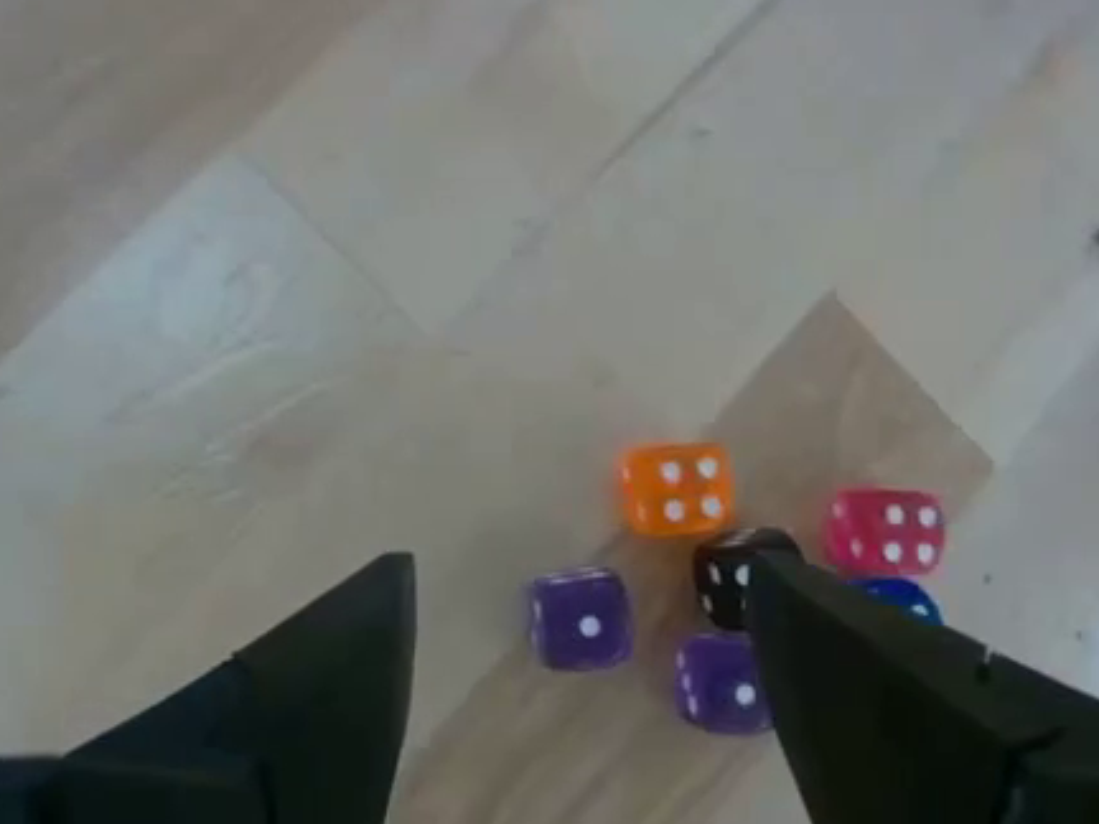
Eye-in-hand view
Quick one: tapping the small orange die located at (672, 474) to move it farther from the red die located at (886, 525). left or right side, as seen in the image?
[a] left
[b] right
[b]
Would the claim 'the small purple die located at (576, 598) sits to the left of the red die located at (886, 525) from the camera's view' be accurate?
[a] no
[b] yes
[b]
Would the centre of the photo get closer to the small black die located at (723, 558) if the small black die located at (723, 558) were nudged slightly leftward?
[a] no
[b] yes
[b]
